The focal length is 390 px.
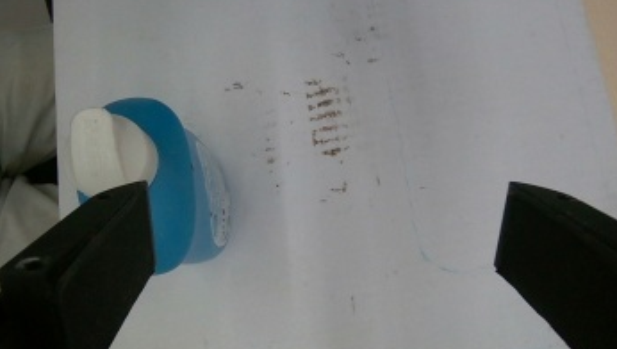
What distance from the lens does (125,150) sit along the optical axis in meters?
0.140

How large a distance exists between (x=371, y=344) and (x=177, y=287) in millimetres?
167

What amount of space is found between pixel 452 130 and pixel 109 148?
0.298 metres

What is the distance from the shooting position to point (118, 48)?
1.128 ft

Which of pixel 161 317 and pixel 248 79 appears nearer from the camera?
pixel 161 317

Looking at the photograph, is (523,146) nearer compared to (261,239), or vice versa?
(261,239)

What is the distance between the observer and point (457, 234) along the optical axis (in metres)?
0.339

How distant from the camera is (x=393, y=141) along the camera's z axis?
34.9cm

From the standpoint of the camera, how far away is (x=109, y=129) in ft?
0.442

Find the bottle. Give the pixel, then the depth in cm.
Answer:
[179, 184], 16.8 cm

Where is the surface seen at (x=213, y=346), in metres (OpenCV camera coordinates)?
(-0.078, 0.140, 0.309)

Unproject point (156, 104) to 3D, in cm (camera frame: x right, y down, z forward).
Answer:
(-7.1, -3.3, 17.7)

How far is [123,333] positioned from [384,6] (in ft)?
1.213

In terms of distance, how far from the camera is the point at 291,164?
13.32 inches

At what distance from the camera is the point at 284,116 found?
1.130 ft

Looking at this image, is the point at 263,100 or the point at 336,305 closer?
the point at 336,305

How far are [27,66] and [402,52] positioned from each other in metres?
0.440

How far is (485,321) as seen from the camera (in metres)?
0.328
